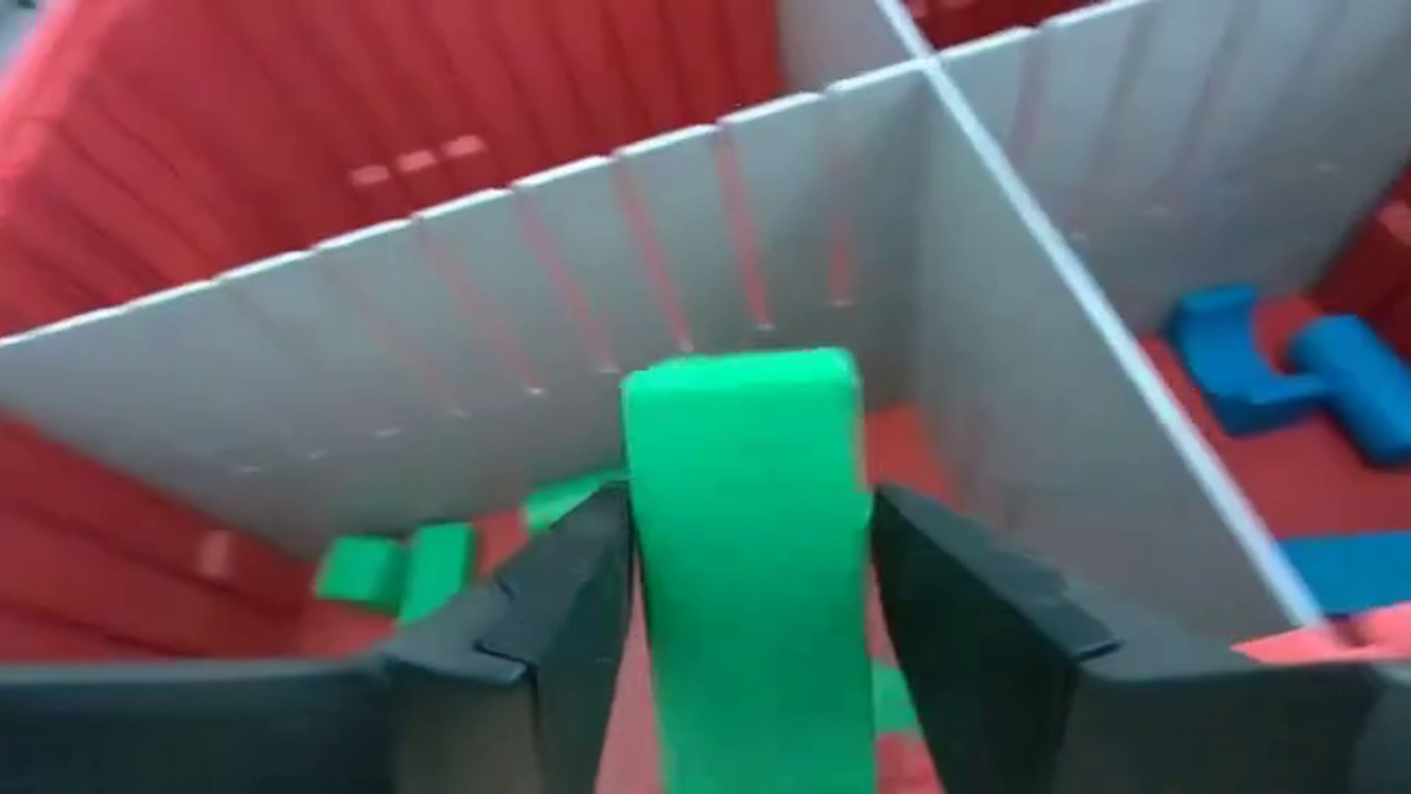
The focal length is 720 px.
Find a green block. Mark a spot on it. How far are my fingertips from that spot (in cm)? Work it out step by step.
Where the fingertips would meet: at (768, 517), depth ≈ 10.9 cm
Green block: at (741, 422), depth ≈ 9.4 cm
Forward = object depth - fingertip depth = 9.4 - 10.9 = -1.5 cm
Right of the fingertips ≈ -0.5 cm
Down from the fingertips ≈ -1.5 cm
Straight-line distance = √(forward² + right² + down²) = √((-1.5)² + (-0.5)² + (-1.5)²) = 2.2 cm
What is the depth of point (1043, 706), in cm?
6.2
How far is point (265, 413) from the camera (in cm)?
26.9
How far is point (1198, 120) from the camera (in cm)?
24.2
